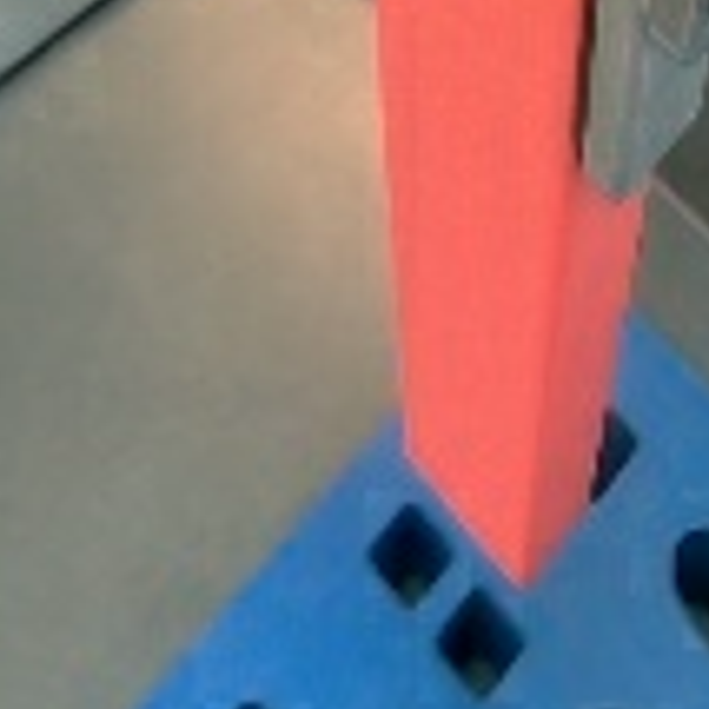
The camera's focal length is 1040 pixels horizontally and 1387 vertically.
1. How far is the surface at (665, 606) from where the picture was taken (cm)? Reply in plain English.
The range from the camera to the surface at (665, 606) is 35 cm.
2. Work out how far the surface at (639, 440) is from the camera's viewpoint. [cm] Reply in plain English.
The distance between the camera and the surface at (639, 440) comes out to 37 cm.
3. Taking depth into account, what's the distance between the surface at (215, 36) and the surface at (142, 520) (cm)? Reply in plain English.
Between the surface at (215, 36) and the surface at (142, 520), the distance is 20 cm.
4. Which one is more distant from the lens: the surface at (142, 520) or the surface at (215, 36)? Reply in plain English.
Ranking the surface at (142, 520) and the surface at (215, 36) by depth, the farther comes out as the surface at (215, 36).
5. For this image, determine the depth of the surface at (168, 162). [cm] Reply in plain English.
The distance between the lens and the surface at (168, 162) is 51 cm.
6. Report the point-to-point distance between the surface at (639, 440) and the surface at (168, 162). [cm] Reply in plain English.
Measured in 3D, the distance from the surface at (639, 440) to the surface at (168, 162) is 25 cm.
